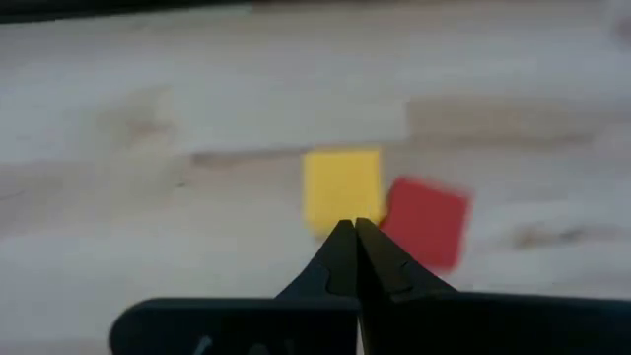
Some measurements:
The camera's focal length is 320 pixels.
Quick one: depth of the yellow block at pixel (341, 187)? (Unit: mm) No need to be exact. Reply in plain English.
I'd say 129 millimetres.
Quick one: depth of the red block at pixel (425, 221)? (Unit: mm) No need to be exact. Reply in plain English.
I'd say 123 millimetres.
Quick one: depth of the surface at (593, 49)? (Unit: mm) No need to be exact. Reply in plain English.
I'd say 173 millimetres.
Quick one: depth of the surface at (417, 163)? (Unit: mm) No need to be exact. Reply in plain English.
I'd say 161 millimetres.
Quick one: depth of the surface at (456, 78)? (Unit: mm) No need to be exact. Reply in plain English.
I'd say 174 millimetres.
Quick one: depth of the surface at (496, 169)? (Unit: mm) No need to be exact. Reply in plain English.
I'd say 157 millimetres.
